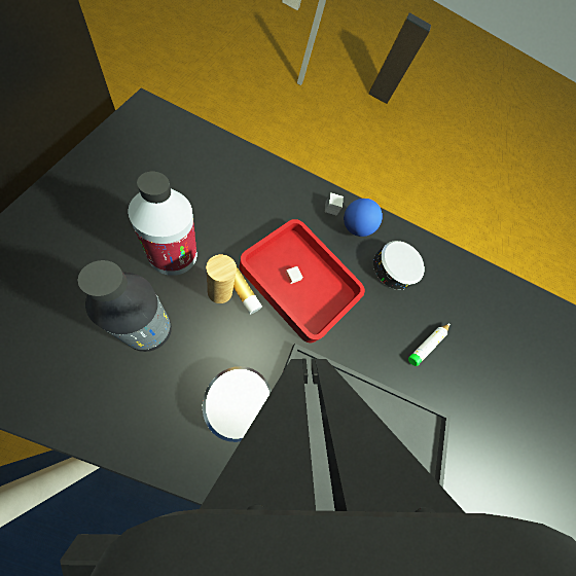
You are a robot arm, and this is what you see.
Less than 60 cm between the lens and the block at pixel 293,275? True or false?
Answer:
True
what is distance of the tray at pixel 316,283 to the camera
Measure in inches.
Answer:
Around 18 in
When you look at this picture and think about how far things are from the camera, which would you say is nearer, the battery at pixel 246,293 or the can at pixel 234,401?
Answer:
The can
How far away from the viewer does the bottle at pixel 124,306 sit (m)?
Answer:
Around 0.23 m
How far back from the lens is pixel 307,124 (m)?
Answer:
Around 1.82 m
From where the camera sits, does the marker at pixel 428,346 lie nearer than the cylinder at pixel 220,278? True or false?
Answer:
False
